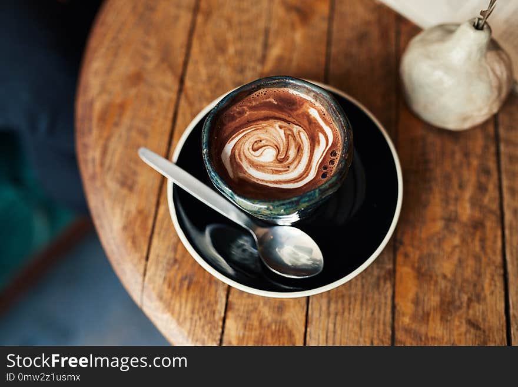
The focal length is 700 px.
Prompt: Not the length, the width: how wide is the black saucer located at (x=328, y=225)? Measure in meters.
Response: My estimate is 0.138 metres.

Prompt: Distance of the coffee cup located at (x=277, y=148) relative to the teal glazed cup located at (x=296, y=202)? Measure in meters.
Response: 0.051 metres or so.

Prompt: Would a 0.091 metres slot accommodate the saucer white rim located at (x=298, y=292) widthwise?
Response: no

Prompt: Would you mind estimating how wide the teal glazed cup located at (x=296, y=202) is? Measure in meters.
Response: That'd be about 0.084 metres.

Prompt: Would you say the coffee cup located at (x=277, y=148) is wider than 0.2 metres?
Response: no

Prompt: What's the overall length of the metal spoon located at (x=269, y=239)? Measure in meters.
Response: I'd put the metal spoon located at (x=269, y=239) at 0.134 metres.

